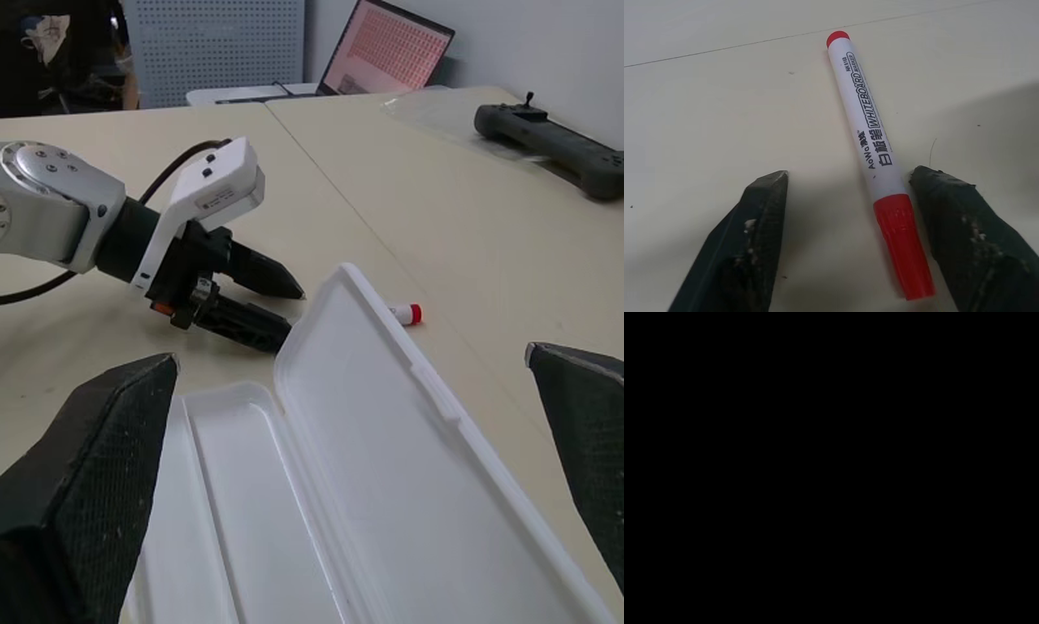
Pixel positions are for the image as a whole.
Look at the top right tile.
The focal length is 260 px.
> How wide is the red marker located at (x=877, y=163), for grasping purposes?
The red marker located at (x=877, y=163): about 1.3cm.
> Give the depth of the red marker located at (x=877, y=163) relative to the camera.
9.6cm, roughly.
